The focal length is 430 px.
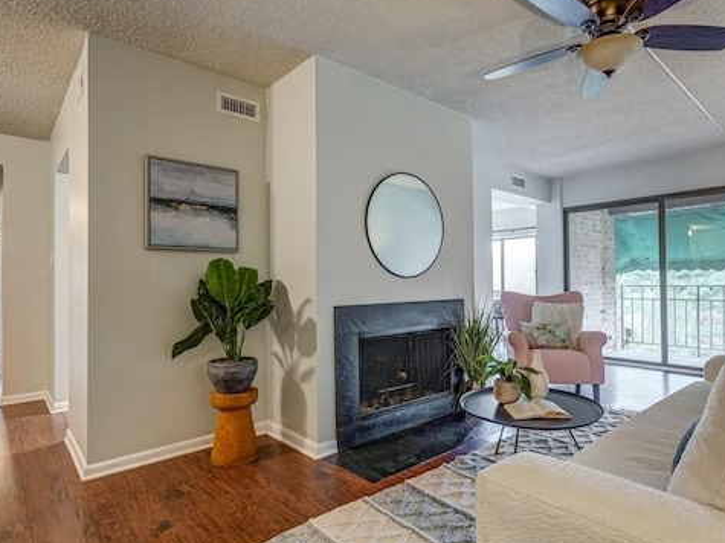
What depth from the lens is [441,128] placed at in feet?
11.5

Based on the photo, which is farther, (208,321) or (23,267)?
(23,267)

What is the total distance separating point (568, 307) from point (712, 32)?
2529 mm

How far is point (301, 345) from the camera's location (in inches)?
111

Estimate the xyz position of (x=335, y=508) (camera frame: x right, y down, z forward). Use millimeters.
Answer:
(-122, 1115, 1971)

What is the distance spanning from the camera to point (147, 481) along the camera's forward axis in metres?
2.39

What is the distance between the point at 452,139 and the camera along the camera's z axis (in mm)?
3592

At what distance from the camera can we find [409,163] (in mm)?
3262

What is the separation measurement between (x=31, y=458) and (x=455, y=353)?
2923mm

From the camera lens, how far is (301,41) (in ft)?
8.69

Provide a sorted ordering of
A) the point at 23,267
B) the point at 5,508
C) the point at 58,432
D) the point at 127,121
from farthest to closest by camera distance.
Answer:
the point at 23,267 > the point at 58,432 > the point at 127,121 > the point at 5,508

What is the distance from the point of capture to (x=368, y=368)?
3.00m

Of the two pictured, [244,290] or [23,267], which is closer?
[244,290]

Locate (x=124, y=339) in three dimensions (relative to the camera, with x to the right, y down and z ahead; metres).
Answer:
(-1.39, 0.41, 2.66)

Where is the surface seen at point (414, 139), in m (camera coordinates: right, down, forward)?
(0.41, -1.01, 3.31)

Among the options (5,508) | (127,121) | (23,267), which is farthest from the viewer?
(23,267)

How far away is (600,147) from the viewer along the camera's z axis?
4.48m

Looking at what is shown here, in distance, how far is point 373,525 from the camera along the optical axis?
179 cm

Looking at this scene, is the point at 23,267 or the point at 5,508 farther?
the point at 23,267

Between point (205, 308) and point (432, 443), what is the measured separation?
168 centimetres

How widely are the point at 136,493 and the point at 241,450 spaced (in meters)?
0.54

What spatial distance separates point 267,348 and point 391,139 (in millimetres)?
1762

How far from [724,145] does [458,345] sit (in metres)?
3.81
